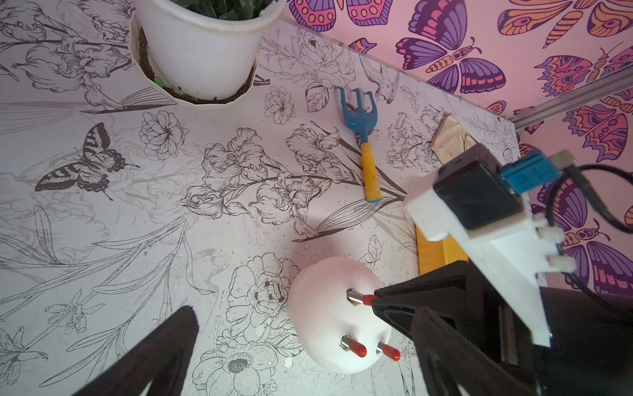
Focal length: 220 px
### Camera-wise, the spot at pixel column 447, row 156 or the spot at pixel column 143, row 320, which is closer? Use a full sentence.
Between the spot at pixel column 447, row 156 and the spot at pixel column 143, row 320, the lens is nearest to the spot at pixel column 143, row 320.

### Looking at this photo, is the spot at pixel column 64, row 189 farther from the camera than the spot at pixel column 343, row 43?
no

### Tell me the distance from the camera to the spot at pixel column 354, row 65. (in millimeters) No need to be exact. Use a full sentence.
The distance between the lens and the spot at pixel column 354, row 65 is 462 mm.

### Depth of the spot at pixel column 84, row 292 from the viewer in millimeters? No need to be exact. Use a full sentence.
Measured from the camera, the spot at pixel column 84, row 292 is 229 mm away.

### How far does the spot at pixel column 354, row 65 sit from the spot at pixel column 64, row 189 in millimeters? No need to be exact. Use a full sentence.
distance from the spot at pixel column 64, row 189 to the spot at pixel column 354, row 65 is roughly 491 mm

### Estimate how far from the lens the spot at pixel column 428, row 364 is. (in millimeters) No need to be exact. Use a full sentence.
The distance between the lens and the spot at pixel column 428, row 364 is 87 mm.

### What's the spatial distance between the spot at pixel column 428, row 364 and the spot at pixel column 343, row 43 in millimeters? No need to be exact. Use a full sentence.
Measured point to point, the spot at pixel column 428, row 364 and the spot at pixel column 343, row 43 are 533 mm apart.

